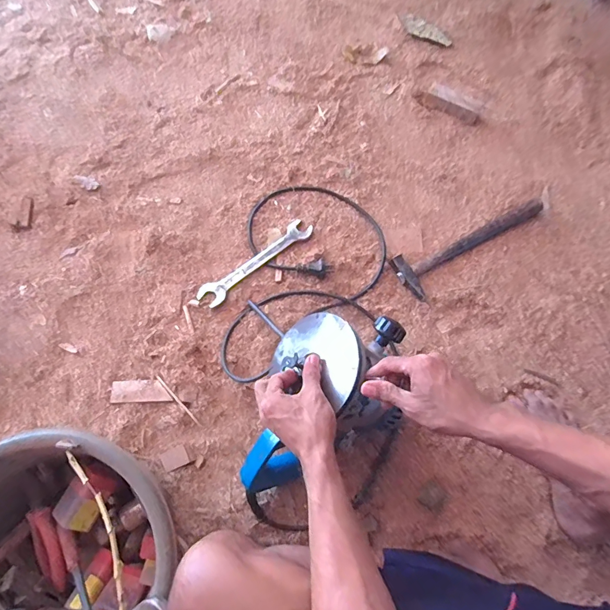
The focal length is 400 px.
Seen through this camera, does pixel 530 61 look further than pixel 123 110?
Yes

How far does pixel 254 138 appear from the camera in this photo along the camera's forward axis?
0.831 metres

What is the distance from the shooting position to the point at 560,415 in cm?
65.6

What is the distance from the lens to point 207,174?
800mm

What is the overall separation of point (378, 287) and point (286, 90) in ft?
1.567

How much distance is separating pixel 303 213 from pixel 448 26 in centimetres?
58.7

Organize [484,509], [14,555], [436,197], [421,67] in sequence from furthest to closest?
1. [421,67]
2. [436,197]
3. [484,509]
4. [14,555]

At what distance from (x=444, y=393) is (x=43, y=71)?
1.037 m

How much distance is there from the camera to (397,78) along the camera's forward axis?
902 millimetres

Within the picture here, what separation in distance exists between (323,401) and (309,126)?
60.9cm

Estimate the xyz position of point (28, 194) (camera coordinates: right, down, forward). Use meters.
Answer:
(-0.533, -0.210, 0.752)

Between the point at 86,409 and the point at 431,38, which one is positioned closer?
the point at 86,409

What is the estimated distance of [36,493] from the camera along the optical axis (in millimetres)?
481

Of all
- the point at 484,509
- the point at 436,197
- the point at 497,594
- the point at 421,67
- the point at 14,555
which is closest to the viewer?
the point at 497,594

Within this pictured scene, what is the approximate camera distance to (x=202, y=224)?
756mm

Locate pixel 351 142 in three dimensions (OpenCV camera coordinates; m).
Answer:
(0.091, -0.323, 0.835)

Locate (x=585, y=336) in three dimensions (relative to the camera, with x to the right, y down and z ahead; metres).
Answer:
(0.471, 0.057, 0.705)

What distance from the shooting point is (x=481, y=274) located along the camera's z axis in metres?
0.735

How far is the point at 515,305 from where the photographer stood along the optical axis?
719mm

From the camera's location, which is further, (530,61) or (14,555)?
(530,61)

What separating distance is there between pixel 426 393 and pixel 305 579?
0.217m

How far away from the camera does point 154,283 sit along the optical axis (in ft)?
2.294

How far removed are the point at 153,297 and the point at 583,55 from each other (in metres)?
1.045
